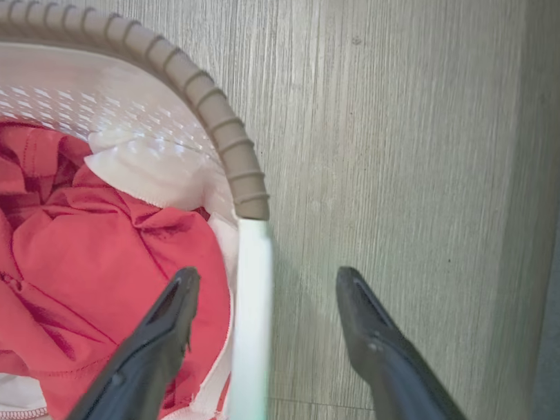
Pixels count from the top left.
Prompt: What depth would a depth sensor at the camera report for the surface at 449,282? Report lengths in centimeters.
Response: 24.6 cm

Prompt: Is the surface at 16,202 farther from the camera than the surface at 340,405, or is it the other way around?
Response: The surface at 340,405

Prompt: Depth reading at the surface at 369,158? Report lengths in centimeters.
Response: 25.2 cm

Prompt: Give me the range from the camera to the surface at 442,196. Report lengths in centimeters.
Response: 24.7 cm

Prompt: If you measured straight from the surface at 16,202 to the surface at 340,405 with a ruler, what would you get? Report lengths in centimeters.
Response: 26.9 cm

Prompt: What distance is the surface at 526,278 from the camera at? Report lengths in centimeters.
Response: 24.1 cm

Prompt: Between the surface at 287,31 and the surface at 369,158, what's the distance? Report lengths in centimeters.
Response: 11.4 cm

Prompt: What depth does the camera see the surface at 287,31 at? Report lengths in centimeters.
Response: 25.8 cm

